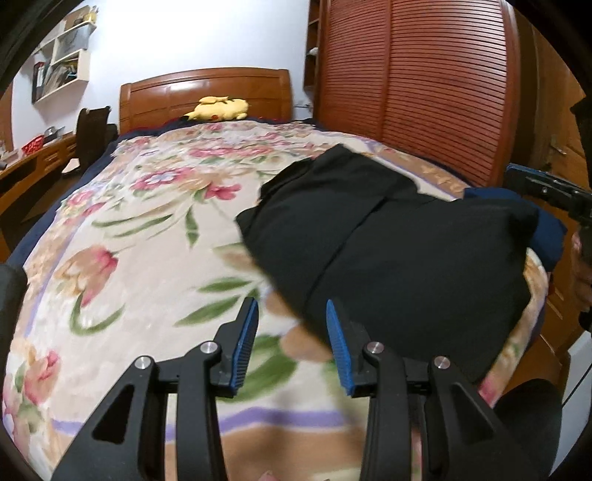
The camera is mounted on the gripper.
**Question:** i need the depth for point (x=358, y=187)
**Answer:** 22.2 cm

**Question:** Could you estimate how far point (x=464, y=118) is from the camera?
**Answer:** 60.5 cm

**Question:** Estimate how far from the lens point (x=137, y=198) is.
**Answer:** 46.2 cm

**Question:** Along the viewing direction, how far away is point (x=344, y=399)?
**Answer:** 14.8 cm

